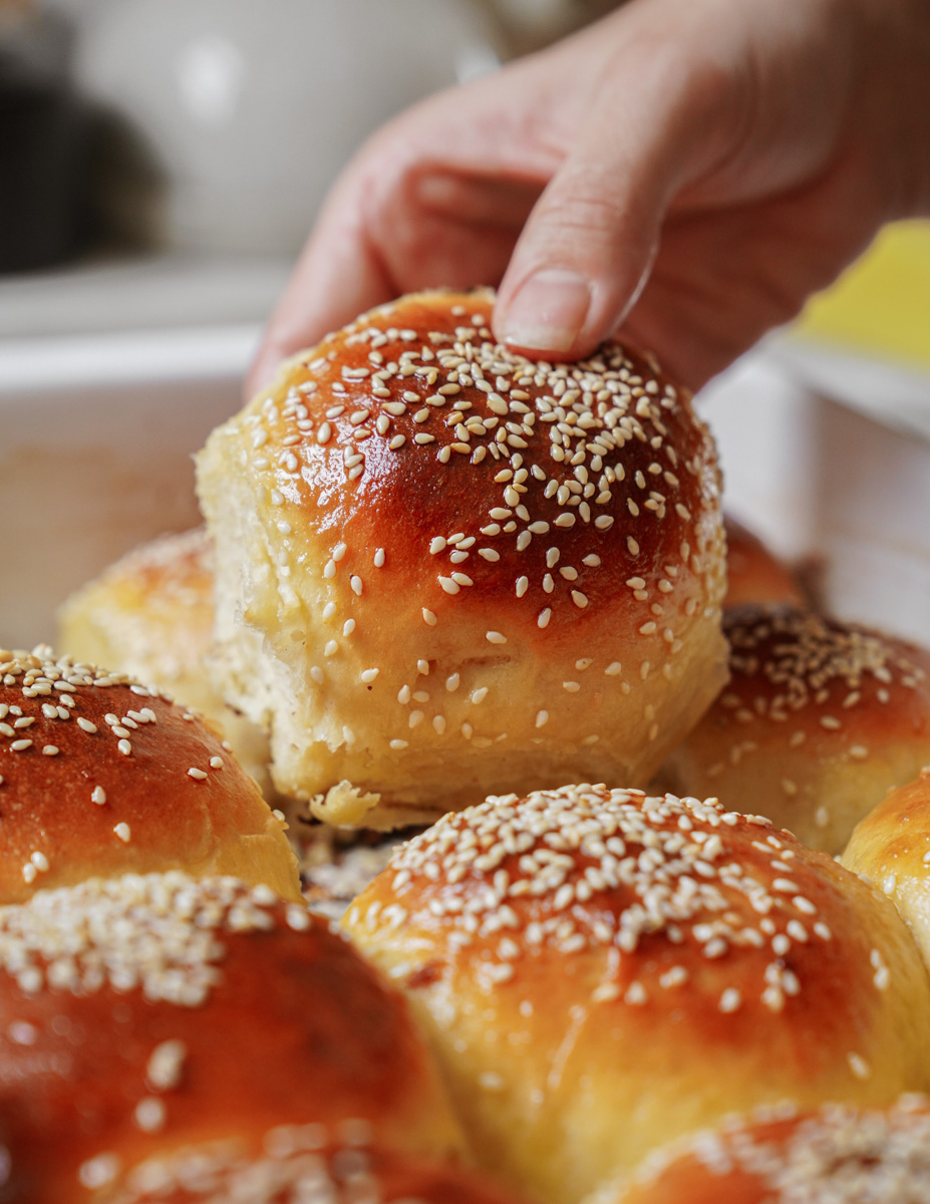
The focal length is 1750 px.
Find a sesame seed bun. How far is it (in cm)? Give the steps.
Location: (461, 566)
Endpoints: (216, 555), (721, 573)
Apparent size = √((721 − 216)² + (573 − 555)²) = 505 px
Real size ≈ 8.0 cm
Distance from the camera = focal length × real size / apparent size = 1750 × 8.0 / 505 = 27.7 cm
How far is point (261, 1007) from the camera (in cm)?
21.4
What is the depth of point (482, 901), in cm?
23.7
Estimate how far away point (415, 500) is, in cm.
27.0
